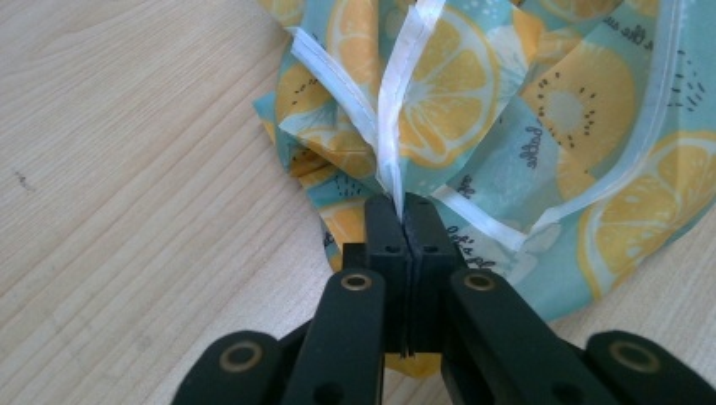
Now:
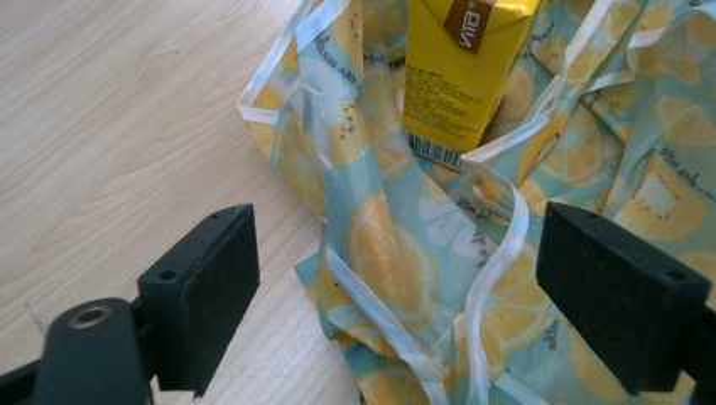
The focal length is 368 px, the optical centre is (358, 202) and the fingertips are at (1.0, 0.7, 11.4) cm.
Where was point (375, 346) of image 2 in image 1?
[331, 147]
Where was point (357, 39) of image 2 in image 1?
out of view
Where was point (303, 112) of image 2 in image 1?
out of view
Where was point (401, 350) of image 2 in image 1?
[367, 134]
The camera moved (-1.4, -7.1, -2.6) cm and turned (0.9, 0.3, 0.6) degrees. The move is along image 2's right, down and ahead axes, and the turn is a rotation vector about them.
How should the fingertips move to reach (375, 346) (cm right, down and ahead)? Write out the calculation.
Same point in image 1: (331, 147)
Lens distortion: small
With the camera's turn undone = (331, 147) rotated by (-0.9, -0.3, -0.6) degrees = (329, 153)
Parallax in y = 153 - 346 = -193 px
Pixels from centre = 153 - 202 = -49 px
Depth = (focal length * move down - pixels from centre * move ahead) / parallax = (368 * (-7.1) - (-49) * (-2.6)) / (-193) = (-2612.8 - 127.4) / (-193) = -2740.2 / (-193) = 14.2 cm
Right of the camera = (x - centre x) * depth / focal length = (375 - 358) * 14.2 / 368 = 0.7 cm
Down from the camera = (y - centre y) * depth / focal length = (346 - 202) * 14.2 / 368 = 5.6 cm
From the fingertips = (right, down, depth) - fingertips = (0.7, 5.6, 14.2) - (1.0, 0.7, 11.4) = (-0.3, 4.9, 2.8) cm
Would closing now pinch that exact spot? no
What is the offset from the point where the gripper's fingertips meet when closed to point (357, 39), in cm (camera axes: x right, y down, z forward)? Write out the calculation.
Same point in image 1: out of view, so can't triangulate
Depth ≈ 14.8 cm
Right of the camera = (x - centre x) * depth / focal length = (357 - 358) * 14.8 / 368 = 0.0 cm
Down from the camera = (y - centre y) * depth / focal length = (39 - 202) * 14.8 / 368 = -6.6 cm
From the fingertips = (right, down, depth) - fingertips = (0.0, -6.6, 14.8) - (1.0, 0.7, 11.4) = (-1.0, -7.3, 3.4) cm
Would closing now pinch that exact spot? no
